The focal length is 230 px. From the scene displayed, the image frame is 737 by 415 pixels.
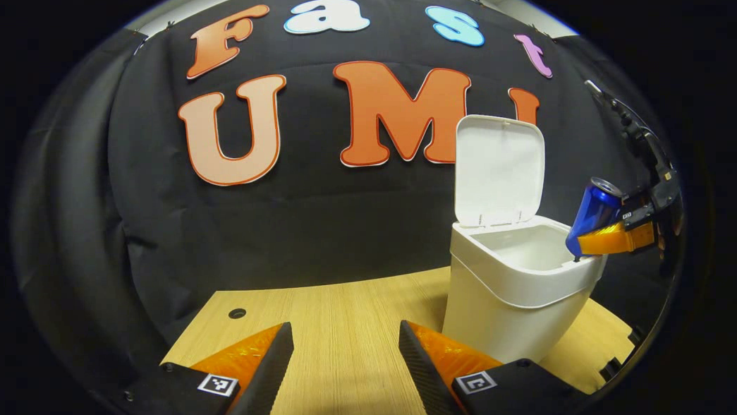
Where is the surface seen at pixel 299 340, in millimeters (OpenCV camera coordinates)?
(-153, 346, 417)

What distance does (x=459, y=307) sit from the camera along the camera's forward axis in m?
0.31

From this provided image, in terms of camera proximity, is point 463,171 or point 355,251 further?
point 355,251

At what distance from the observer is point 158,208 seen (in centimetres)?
39.4

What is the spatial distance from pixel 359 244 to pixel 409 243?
0.15 meters

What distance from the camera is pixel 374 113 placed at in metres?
0.50

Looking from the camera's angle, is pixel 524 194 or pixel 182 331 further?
pixel 182 331

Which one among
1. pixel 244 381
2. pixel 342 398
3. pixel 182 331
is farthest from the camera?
pixel 182 331

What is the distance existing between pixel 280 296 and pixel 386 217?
41.3 cm

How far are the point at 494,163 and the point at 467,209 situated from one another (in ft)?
0.33

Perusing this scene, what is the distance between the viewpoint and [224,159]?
0.45 m

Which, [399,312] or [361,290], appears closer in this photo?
[399,312]

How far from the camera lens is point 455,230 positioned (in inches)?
13.12

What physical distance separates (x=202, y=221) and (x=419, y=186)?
1.959 ft

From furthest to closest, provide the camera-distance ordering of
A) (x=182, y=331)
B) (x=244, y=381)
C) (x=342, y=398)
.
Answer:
(x=182, y=331) > (x=342, y=398) > (x=244, y=381)

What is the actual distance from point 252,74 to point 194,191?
371 millimetres

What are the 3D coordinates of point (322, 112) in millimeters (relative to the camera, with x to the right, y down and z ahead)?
(-99, -254, 477)

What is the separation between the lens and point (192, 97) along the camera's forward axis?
1.228ft

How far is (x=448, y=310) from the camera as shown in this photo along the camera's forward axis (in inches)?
14.04

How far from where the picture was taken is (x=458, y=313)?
0.32 m

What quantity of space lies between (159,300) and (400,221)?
75.2 centimetres

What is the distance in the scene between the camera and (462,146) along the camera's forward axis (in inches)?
12.46

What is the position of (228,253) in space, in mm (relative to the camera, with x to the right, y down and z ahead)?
(-394, 141, 535)
